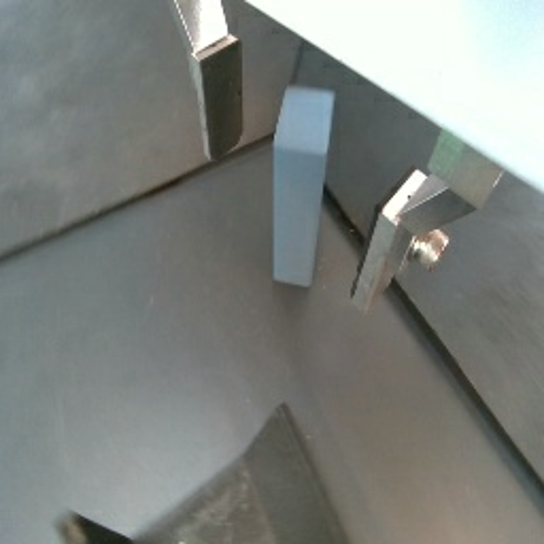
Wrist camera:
What's the distance from my viewpoint to the surface at x=205, y=360 (mm)? No need to be exact. -> 242 mm
Camera distance of the surface at x=338, y=372 (mm)? No need to be exact. -> 236 mm
Along the viewing direction, how far away is the surface at x=313, y=487 (mm)? No need to be exact. -> 168 mm
How far from the camera would you say the surface at x=143, y=345 is (mm)? No need to be exact. -> 248 mm
Which of the surface at x=196, y=41 and the surface at x=421, y=47 is the camera farther from? -> the surface at x=196, y=41
If you stretched a string from the surface at x=313, y=487 straight to the surface at x=205, y=360, how long would it be (mm)? No need to be exact. -> 106 mm
